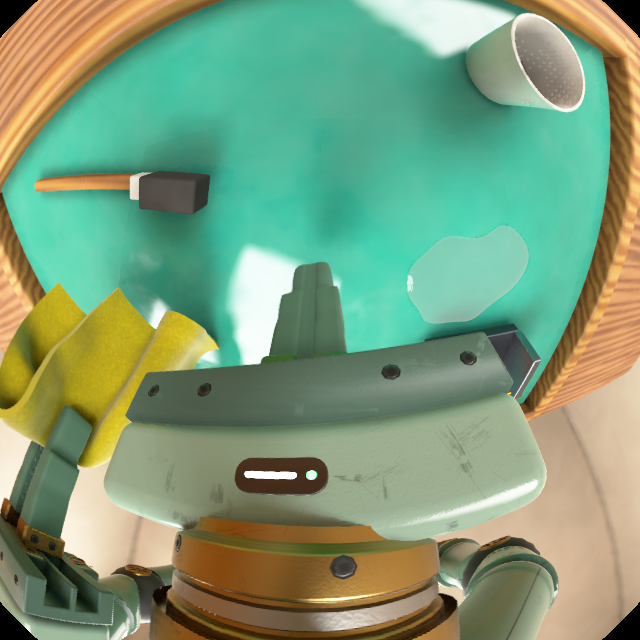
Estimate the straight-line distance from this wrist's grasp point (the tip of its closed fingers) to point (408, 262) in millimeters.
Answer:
72

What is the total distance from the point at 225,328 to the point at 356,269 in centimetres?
12.1

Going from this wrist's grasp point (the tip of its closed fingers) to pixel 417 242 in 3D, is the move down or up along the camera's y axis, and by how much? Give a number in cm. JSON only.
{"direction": "up", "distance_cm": 2.9}

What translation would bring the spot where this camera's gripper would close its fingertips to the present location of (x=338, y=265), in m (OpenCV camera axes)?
(0.016, -0.013, 0.026)

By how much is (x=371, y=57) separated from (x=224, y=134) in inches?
3.88

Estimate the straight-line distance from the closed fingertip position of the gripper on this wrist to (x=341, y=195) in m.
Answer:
0.055

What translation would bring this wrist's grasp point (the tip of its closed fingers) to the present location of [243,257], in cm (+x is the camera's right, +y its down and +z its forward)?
(-5.1, -1.9, 2.1)

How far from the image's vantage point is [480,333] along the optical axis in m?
0.062

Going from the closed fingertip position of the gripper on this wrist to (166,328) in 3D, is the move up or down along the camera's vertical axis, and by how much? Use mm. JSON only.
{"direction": "down", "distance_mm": 30}

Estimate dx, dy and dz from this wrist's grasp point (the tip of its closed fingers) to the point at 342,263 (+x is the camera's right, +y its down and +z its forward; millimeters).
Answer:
(19, -14, 25)

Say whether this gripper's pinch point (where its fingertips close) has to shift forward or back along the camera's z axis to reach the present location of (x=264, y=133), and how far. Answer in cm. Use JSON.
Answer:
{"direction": "back", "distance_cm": 3.1}

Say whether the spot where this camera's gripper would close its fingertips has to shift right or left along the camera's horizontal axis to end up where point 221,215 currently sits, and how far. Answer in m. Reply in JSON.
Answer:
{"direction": "left", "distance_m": 0.062}

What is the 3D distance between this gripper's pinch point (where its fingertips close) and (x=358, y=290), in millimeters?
50

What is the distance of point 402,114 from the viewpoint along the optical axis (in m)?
0.111

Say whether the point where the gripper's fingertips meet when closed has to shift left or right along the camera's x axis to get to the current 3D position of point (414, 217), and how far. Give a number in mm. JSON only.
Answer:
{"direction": "right", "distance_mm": 65}

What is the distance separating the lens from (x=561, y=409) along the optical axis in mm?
1265

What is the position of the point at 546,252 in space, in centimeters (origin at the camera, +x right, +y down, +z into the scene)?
(19.9, -5.9, 15.8)

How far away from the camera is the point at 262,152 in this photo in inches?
5.02

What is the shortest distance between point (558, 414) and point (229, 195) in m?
2.302

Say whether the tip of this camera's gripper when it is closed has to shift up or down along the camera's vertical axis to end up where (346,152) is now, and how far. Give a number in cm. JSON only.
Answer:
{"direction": "up", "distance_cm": 7.3}
